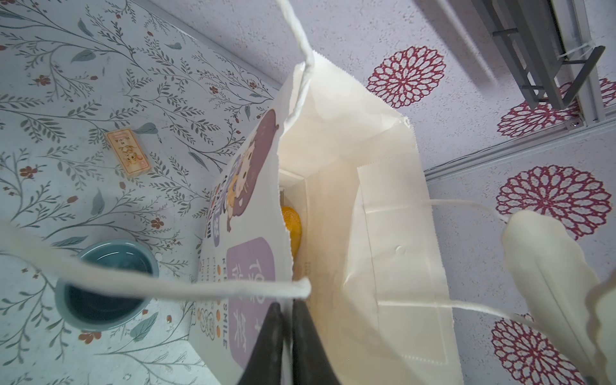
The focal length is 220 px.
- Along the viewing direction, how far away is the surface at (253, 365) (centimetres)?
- 6.4 cm.
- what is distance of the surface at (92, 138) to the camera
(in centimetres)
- 28.2 cm.
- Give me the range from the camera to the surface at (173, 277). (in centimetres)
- 29.2 cm.
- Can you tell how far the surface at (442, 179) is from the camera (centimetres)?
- 84.0 cm.
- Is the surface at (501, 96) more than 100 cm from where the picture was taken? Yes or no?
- No.
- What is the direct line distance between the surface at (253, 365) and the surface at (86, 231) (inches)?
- 11.8 in.
